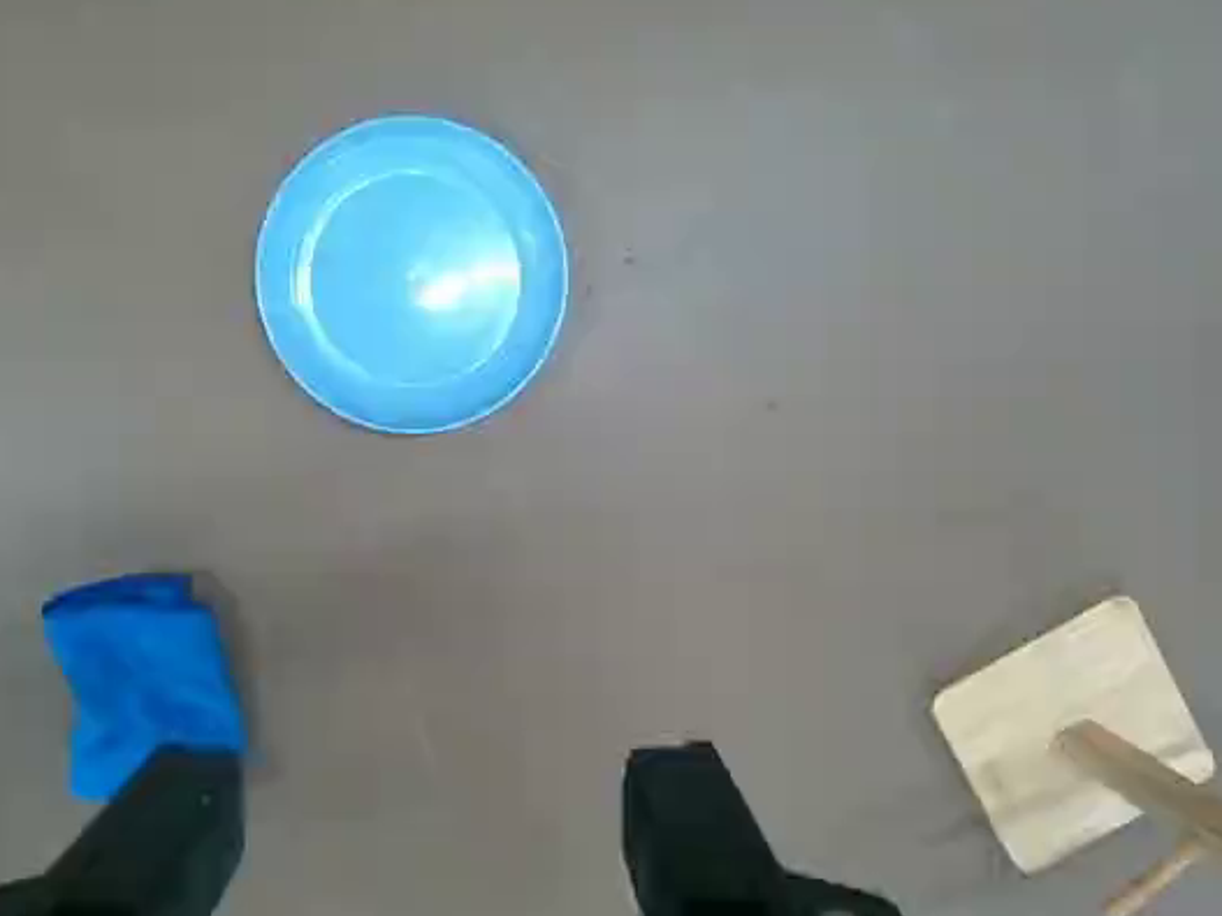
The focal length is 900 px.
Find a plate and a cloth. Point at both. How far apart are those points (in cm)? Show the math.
Plate: at (411, 274), depth: about 58.2 cm
Cloth: at (140, 680), depth: about 59.4 cm
Offset across the image: about 32.3 cm
Depth offset = 59.4 - 58.2 = 1.2 cm
Distance = sqrt(offset across the image^2 + depth offset^2) = sqrt(32.3^2 + 1.2^2) = 32.3 cm
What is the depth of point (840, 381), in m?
0.606
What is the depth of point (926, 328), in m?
0.601
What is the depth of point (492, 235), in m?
0.579
